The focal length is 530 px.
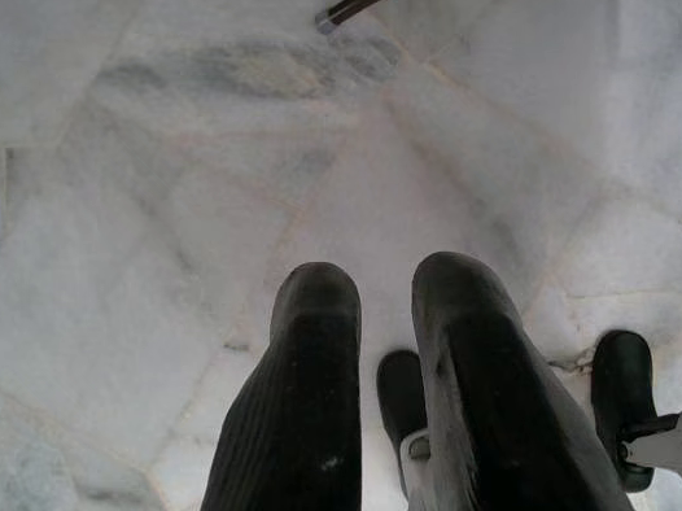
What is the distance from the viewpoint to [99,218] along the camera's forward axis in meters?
0.69

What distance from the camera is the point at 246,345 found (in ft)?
2.21

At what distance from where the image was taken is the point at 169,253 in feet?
2.25

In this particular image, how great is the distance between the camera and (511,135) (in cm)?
67.6

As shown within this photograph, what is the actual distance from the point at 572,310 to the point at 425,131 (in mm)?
293

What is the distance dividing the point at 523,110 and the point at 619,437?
16.44 inches

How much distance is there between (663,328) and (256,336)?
0.51m

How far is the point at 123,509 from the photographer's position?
0.67 metres

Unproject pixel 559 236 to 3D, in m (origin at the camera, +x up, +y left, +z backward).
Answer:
(0.024, -0.277, -0.669)

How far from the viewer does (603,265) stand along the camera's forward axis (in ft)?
2.18

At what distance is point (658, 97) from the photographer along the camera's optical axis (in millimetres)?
675

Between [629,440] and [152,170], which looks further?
[152,170]

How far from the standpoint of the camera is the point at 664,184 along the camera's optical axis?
669 millimetres

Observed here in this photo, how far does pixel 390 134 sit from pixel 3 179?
507mm

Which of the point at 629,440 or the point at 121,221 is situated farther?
the point at 121,221

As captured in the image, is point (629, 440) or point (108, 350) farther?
point (108, 350)

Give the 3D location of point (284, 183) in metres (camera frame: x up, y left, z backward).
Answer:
(0.092, 0.072, -0.682)
